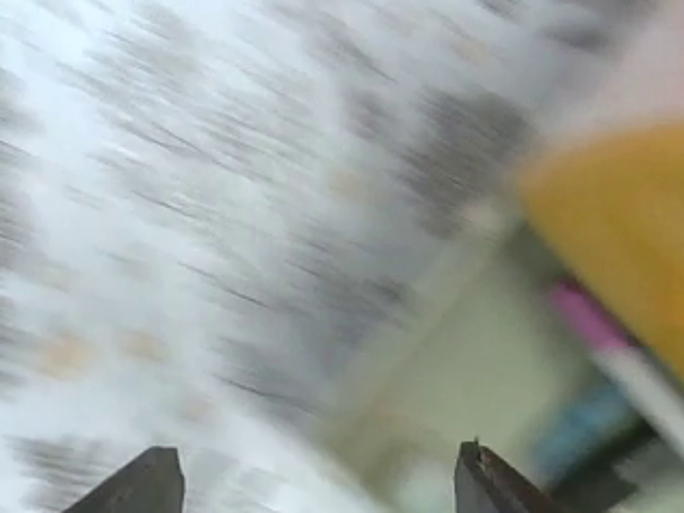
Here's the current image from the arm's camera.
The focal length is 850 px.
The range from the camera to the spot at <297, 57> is 12.5 inches.
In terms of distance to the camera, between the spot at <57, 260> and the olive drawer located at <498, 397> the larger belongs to the olive drawer located at <498, 397>.
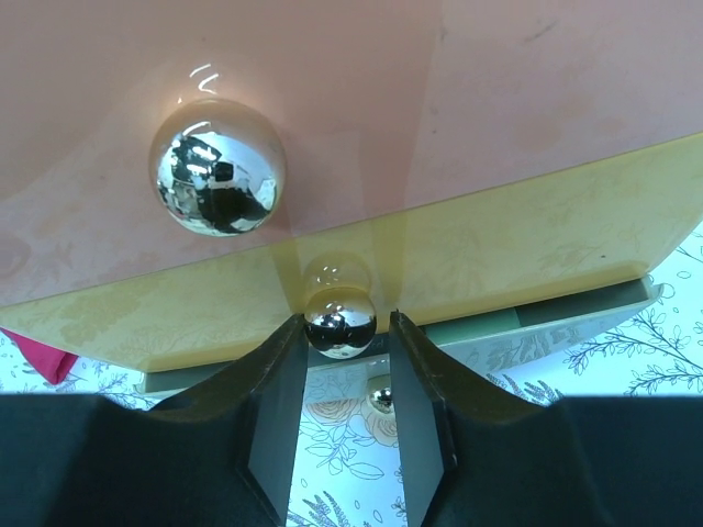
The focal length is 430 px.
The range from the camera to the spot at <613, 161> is 3.8 inches.
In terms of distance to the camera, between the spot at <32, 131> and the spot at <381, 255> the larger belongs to the spot at <381, 255>.
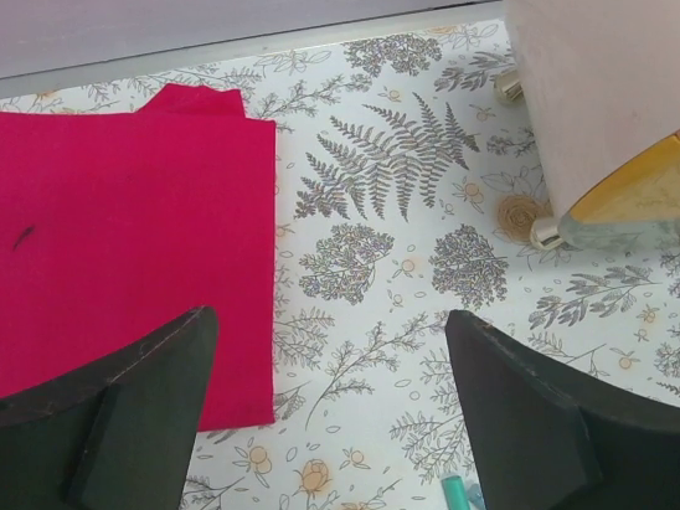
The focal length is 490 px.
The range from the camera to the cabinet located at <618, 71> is 8.6 inches.
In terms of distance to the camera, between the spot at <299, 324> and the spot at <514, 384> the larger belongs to the spot at <299, 324>.
